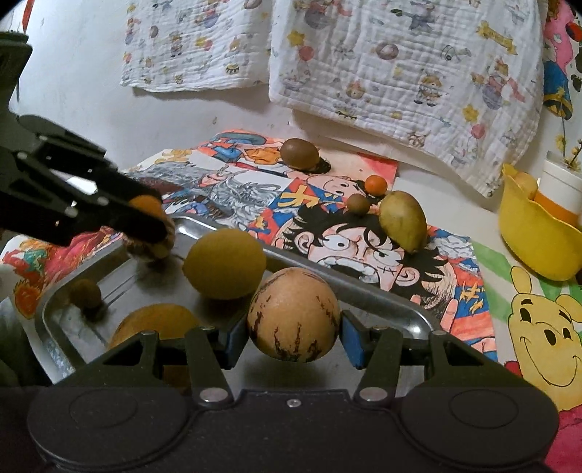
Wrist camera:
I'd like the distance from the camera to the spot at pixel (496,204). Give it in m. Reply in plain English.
The spot at pixel (496,204) has a depth from the camera of 0.393 m.
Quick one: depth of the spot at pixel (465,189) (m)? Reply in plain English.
The distance from the camera to the spot at pixel (465,189) is 0.415 m.
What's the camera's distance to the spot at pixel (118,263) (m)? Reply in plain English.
The scene depth at the spot at pixel (118,263) is 0.224 m.
